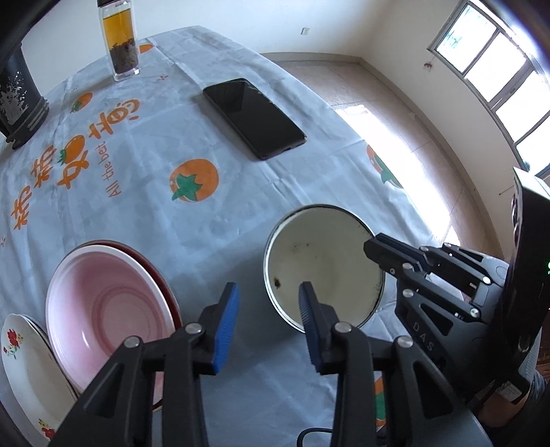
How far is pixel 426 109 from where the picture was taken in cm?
180.4

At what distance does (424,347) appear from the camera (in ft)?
0.25

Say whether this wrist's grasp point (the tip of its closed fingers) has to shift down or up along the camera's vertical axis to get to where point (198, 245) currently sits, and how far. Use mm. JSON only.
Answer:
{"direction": "up", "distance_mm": 25}

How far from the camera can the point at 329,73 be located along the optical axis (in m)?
1.81

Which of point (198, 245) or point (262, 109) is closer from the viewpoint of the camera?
point (198, 245)

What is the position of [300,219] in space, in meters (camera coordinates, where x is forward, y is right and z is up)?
(0.171, 0.026, 0.013)

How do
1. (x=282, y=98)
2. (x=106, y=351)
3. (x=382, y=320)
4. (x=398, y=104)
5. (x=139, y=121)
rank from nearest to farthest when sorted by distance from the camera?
(x=106, y=351)
(x=382, y=320)
(x=139, y=121)
(x=282, y=98)
(x=398, y=104)

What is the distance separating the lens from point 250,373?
0.16 meters

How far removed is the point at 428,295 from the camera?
0.10 meters

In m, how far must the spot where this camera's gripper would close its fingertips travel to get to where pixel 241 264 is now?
0.06

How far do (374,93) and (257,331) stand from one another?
2.77m

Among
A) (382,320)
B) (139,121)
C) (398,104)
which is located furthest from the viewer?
(398,104)

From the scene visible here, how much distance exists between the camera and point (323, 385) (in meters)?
0.17

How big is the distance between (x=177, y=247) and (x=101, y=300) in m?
0.09

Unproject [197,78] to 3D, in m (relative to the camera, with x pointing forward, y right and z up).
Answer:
(0.265, -0.120, 0.262)

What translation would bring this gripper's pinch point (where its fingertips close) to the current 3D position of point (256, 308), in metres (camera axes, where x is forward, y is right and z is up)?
(0.049, -0.011, -0.031)

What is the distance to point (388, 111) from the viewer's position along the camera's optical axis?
178.5 cm

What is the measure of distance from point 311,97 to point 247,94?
10.9cm

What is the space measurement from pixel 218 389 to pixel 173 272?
0.12m

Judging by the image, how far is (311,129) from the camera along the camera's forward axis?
0.858 feet

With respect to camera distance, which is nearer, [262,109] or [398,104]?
[262,109]

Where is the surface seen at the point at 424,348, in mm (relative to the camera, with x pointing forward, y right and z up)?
(74, 80, -58)

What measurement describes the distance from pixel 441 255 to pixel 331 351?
129 mm

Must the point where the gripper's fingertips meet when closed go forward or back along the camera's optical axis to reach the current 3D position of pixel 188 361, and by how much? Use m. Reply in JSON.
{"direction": "back", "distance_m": 0.073}

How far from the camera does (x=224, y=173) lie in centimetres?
21.6

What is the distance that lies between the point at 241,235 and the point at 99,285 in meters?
0.14

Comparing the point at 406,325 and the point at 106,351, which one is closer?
the point at 406,325
